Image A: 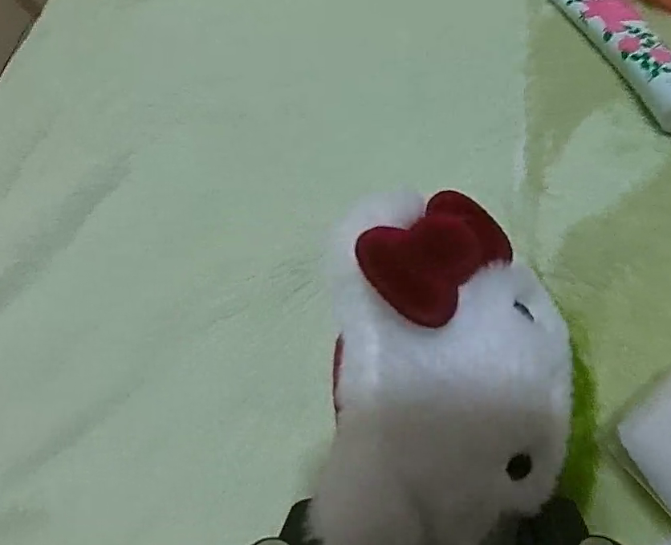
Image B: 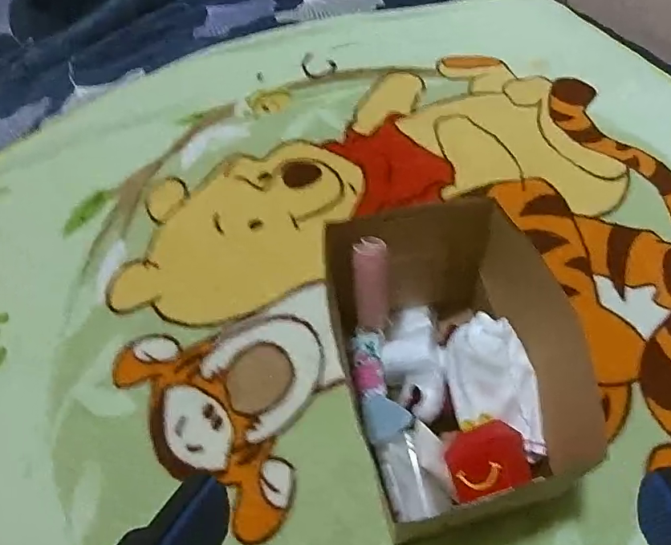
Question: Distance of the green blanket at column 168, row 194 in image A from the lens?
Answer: Its depth is about 0.200 m.

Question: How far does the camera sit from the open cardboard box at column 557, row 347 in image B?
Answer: I'd estimate 0.339 m.

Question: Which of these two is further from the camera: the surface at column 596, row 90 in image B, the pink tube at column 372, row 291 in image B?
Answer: Looks like the surface at column 596, row 90 in image B.

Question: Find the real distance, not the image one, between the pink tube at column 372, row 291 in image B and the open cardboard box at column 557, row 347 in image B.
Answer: roughly 0.157 m

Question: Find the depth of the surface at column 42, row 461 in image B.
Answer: I'd say 0.455 m.

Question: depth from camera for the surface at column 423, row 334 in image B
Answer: Somewhere near 0.442 m.

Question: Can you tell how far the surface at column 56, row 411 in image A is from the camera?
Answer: Depth: 0.188 m.

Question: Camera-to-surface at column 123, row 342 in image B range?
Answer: Looks like 0.538 m.

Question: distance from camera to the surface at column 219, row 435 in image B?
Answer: That's 0.462 m.

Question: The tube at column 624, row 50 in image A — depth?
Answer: Close to 0.144 m.

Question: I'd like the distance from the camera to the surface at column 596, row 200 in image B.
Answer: Maybe 0.595 m.

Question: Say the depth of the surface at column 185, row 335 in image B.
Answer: It's roughly 0.533 m from the lens.

